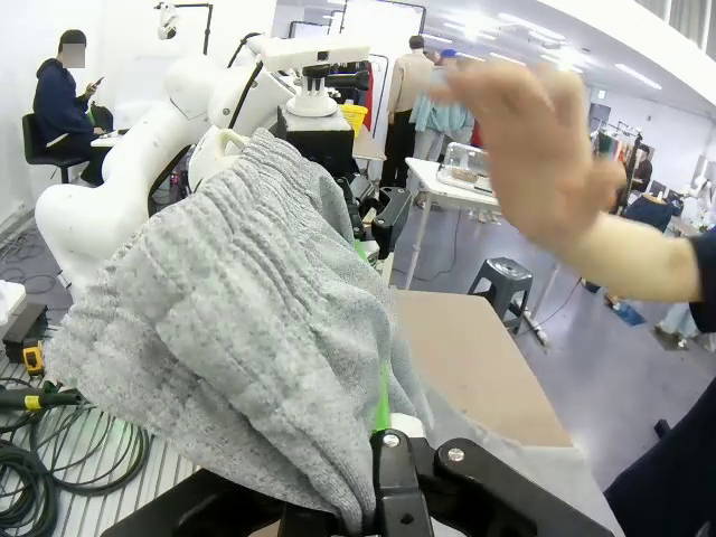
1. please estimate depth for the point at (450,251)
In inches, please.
That's 127.8 inches.
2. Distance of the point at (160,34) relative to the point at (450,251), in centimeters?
263.0 centimeters or so.
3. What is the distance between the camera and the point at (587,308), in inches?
The camera is 113.5 inches from the point at (587,308).
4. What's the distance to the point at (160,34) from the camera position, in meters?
That's 1.846 meters.
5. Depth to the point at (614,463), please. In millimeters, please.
Around 1569 millimeters.
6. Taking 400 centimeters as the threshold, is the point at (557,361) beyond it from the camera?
no
